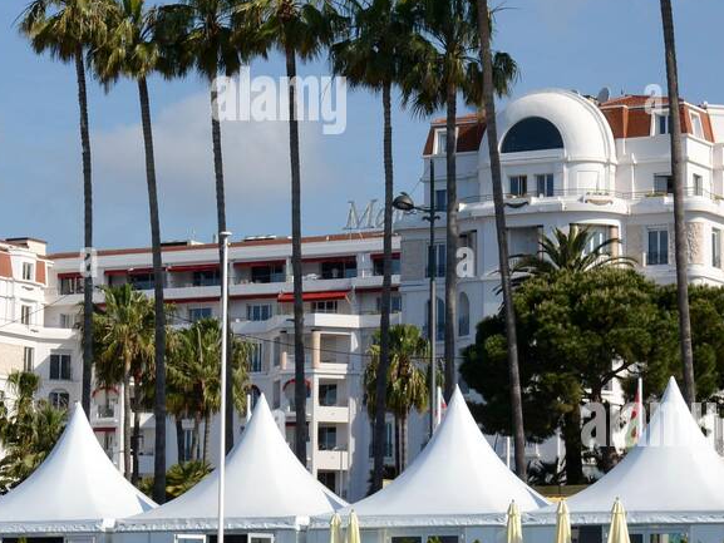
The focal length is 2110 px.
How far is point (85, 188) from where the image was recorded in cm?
7487

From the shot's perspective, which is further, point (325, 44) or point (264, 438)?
point (325, 44)

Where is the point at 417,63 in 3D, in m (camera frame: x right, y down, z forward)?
(1.86, -6.99, 70.67)

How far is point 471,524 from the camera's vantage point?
42129mm

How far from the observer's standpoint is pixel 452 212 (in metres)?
69.0

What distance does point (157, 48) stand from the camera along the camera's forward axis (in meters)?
72.8

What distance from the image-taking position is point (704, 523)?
41.0 meters

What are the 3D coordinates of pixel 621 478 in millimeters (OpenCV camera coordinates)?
(5170, 4116, 42578)

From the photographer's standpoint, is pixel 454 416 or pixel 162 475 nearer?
pixel 454 416

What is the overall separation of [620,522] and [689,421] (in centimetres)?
609

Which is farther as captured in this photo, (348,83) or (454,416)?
(348,83)

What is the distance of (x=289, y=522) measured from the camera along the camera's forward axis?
142 ft

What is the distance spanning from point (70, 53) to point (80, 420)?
2731cm

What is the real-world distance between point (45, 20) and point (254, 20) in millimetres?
7652

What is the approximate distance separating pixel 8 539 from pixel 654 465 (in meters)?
14.1

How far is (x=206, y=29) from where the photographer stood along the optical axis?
2810 inches

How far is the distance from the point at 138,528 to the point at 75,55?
31.3 meters

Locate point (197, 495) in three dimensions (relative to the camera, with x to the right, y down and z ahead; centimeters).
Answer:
(-347, 473, 4471)

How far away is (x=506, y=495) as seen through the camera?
4288cm

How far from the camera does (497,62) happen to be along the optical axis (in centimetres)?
7321

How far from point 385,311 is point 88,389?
34.8 ft
